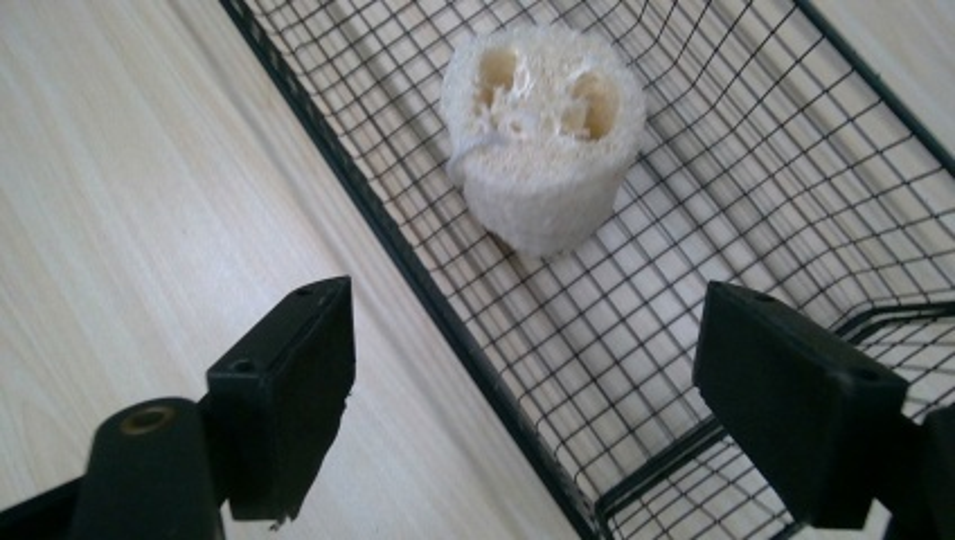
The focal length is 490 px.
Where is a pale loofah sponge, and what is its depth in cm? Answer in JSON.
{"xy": [541, 95], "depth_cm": 14.4}
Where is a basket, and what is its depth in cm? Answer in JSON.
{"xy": [787, 196], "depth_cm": 21.3}
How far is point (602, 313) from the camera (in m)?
0.21
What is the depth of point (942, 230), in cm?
20.7
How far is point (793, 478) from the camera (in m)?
0.07
